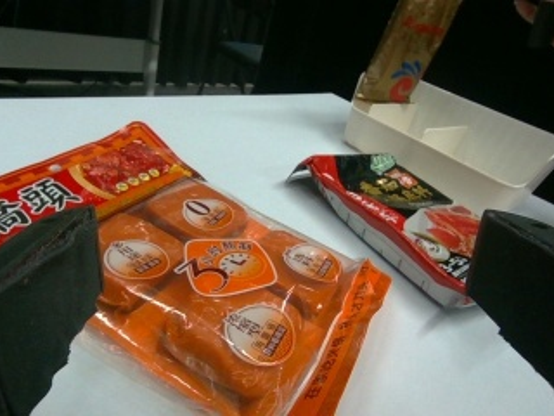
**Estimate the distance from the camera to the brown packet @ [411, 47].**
About 18.2 inches.

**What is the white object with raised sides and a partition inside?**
A divided plastic tray

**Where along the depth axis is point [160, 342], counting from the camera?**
Depth: 6.9 inches.

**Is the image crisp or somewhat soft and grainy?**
Somewhat soft and grainy

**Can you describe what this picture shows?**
Between two dark gripper fingers, a white table holds a large orange package, a red and black packet, and a white divided tray with a gold-brown packet at its edge.

